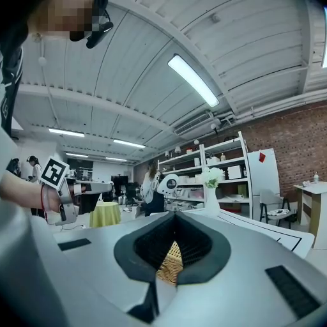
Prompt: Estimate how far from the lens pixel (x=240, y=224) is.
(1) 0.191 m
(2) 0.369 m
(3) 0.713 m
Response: (2) 0.369 m

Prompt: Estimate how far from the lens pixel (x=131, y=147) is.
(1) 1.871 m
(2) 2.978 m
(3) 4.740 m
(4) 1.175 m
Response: (3) 4.740 m

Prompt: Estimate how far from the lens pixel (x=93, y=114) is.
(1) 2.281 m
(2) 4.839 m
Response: (1) 2.281 m

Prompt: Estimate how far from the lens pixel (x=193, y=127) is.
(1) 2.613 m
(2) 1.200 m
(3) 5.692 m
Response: (1) 2.613 m

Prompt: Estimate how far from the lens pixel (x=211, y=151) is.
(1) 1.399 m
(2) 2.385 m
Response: (2) 2.385 m

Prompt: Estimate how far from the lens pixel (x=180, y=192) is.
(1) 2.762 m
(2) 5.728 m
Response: (1) 2.762 m

